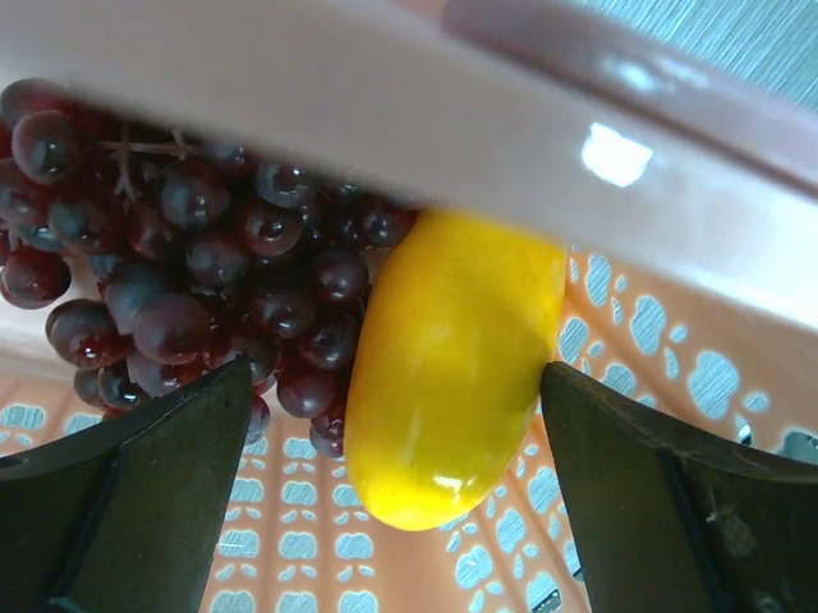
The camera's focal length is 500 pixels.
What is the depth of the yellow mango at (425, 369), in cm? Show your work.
Physical span: about 5.4 cm
Opposite edges: (357, 352), (536, 397)
Span in the image = sqrt((536 - 357)^2 + (397 - 352)^2) = 185 px
Distance from the camera = focal length * physical span / span in the image = 500 * 5.4 / 185 = 14.6 cm
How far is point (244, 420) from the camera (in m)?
0.143
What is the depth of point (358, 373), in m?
0.151
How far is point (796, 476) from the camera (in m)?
0.064
